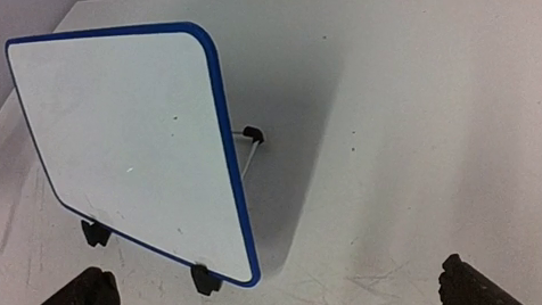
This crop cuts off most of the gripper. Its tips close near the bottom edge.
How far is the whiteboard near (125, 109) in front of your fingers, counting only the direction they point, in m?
0.18 metres.
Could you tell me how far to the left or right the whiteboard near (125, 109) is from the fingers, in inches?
4 inches left.
